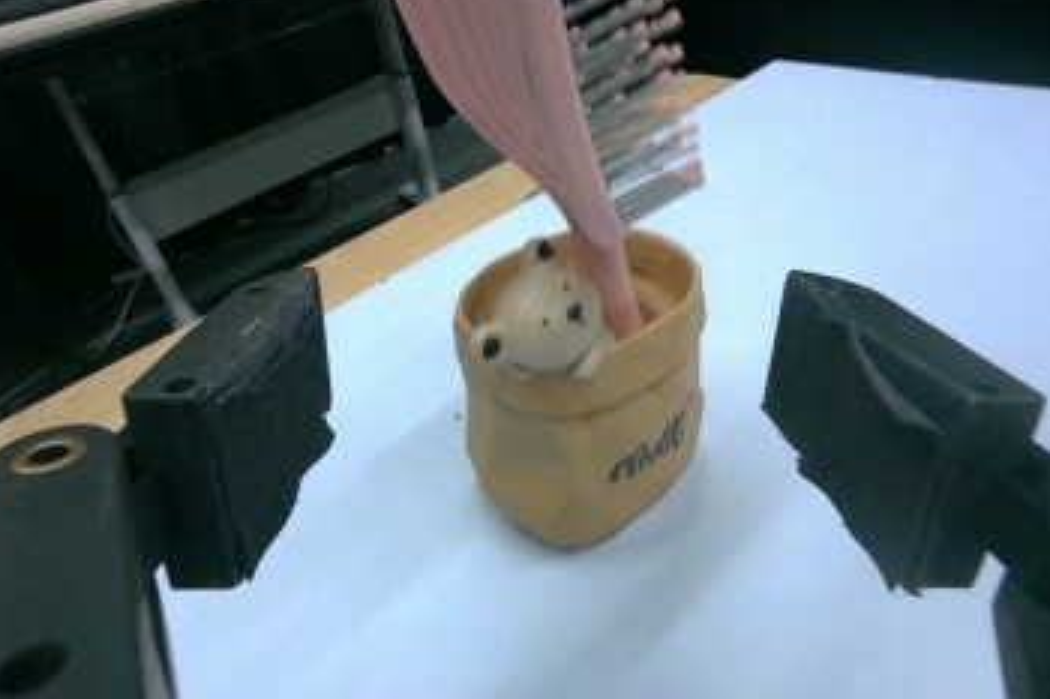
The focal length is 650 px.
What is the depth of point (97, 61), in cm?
84.8
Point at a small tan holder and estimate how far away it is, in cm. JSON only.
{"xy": [586, 415], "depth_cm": 18.2}
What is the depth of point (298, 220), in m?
2.023
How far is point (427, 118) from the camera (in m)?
2.355
